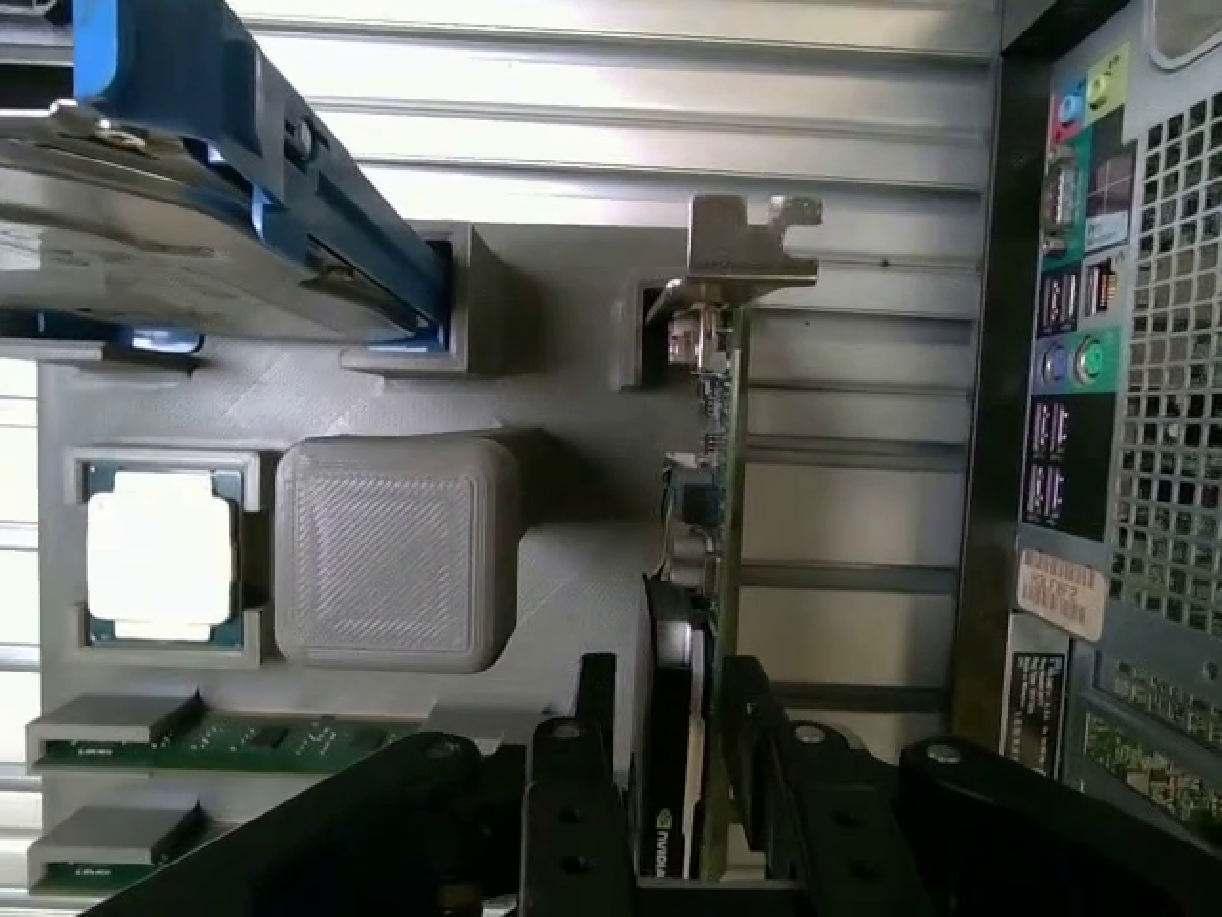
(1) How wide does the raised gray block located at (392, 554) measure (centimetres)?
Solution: About 2.9 centimetres
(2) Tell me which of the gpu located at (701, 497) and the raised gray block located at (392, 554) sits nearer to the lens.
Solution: The raised gray block
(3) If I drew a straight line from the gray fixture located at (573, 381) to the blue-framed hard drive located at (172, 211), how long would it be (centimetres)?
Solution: About 13.9 centimetres
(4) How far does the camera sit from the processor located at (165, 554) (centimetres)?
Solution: About 21.7 centimetres
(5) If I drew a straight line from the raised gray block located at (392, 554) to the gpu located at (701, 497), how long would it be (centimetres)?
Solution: About 8.4 centimetres
